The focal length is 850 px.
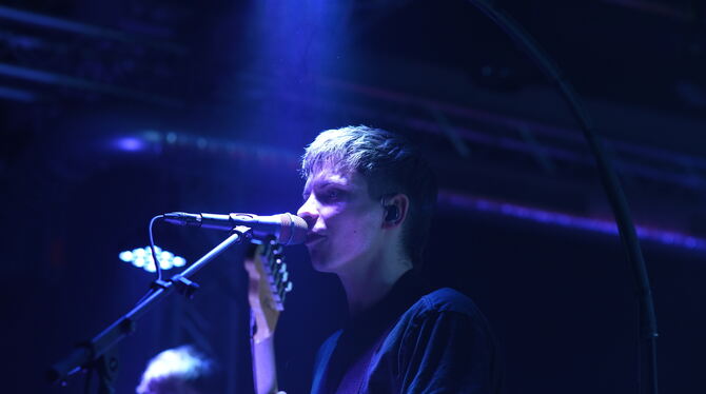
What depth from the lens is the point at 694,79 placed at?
25.6ft

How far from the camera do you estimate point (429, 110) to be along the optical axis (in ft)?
26.5

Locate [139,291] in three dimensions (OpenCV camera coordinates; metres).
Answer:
(-1.58, 0.70, 6.29)

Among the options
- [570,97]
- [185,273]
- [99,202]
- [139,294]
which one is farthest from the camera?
[99,202]

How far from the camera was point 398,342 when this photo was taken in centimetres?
254

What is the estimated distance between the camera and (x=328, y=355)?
306 cm

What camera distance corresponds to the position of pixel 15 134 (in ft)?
28.0

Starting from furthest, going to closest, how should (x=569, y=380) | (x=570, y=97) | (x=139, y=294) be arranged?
1. (x=569, y=380)
2. (x=139, y=294)
3. (x=570, y=97)

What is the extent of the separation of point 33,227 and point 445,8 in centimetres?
458

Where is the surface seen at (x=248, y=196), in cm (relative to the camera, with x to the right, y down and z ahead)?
(-85, 0, 687)

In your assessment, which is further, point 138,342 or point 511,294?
point 511,294

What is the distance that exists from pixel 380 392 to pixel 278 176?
434cm

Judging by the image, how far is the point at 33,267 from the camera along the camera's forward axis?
28.6 ft

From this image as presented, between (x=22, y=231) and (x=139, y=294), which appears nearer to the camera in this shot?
(x=139, y=294)

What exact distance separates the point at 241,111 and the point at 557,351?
4195mm

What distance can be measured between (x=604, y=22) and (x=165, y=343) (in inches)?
173

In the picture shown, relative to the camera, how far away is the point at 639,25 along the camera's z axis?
7113 millimetres

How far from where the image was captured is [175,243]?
2865mm

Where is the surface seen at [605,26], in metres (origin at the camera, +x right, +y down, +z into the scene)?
(2.12, -1.43, 7.13)

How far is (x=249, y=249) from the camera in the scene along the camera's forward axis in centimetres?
234

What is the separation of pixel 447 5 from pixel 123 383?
394cm

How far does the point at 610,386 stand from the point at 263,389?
23.2ft

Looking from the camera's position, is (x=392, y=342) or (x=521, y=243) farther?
(x=521, y=243)
